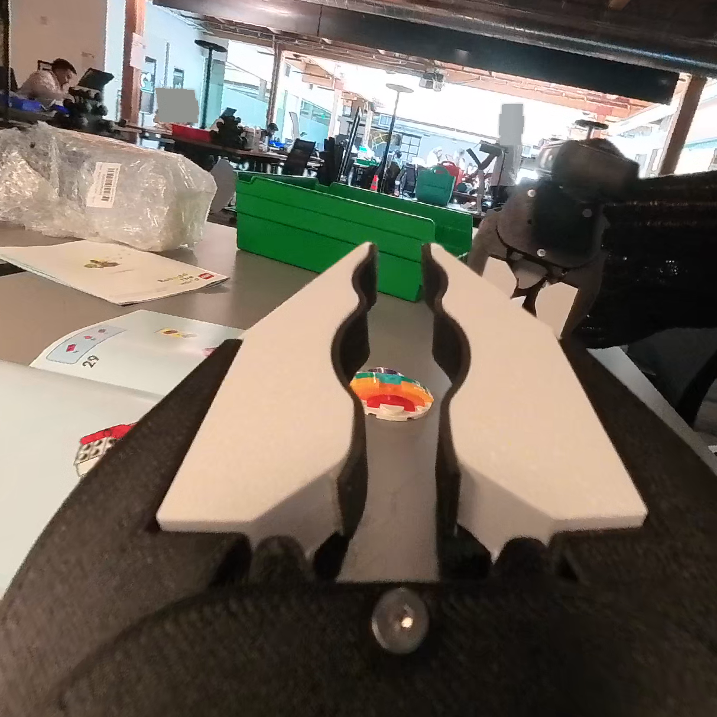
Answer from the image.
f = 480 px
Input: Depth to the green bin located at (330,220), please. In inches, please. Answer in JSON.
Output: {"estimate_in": 22.5}
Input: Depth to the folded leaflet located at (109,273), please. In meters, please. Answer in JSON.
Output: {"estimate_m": 0.470}
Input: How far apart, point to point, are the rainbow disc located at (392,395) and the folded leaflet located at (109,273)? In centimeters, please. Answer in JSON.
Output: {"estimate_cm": 31.3}
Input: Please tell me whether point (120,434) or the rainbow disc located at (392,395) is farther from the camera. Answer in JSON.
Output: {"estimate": "rainbow disc located at (392,395)"}
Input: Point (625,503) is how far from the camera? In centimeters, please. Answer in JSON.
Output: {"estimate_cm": 6.6}
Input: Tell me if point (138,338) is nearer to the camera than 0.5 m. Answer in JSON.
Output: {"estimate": true}
